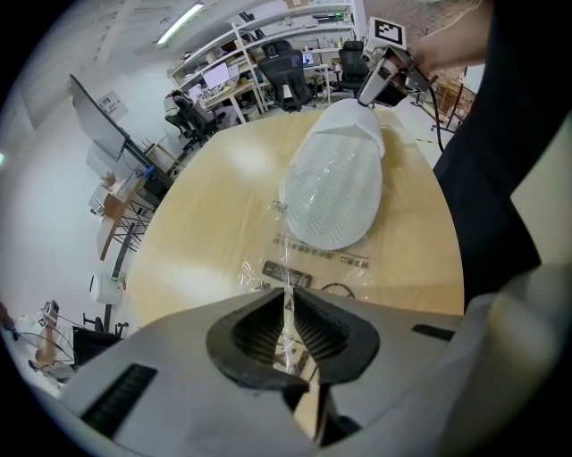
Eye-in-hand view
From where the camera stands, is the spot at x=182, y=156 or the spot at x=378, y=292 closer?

the spot at x=378, y=292

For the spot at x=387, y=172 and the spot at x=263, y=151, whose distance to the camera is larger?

the spot at x=263, y=151

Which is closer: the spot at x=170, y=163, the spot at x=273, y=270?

the spot at x=273, y=270

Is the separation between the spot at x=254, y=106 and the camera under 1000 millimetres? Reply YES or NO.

NO

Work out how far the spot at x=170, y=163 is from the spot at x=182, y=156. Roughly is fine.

383 millimetres

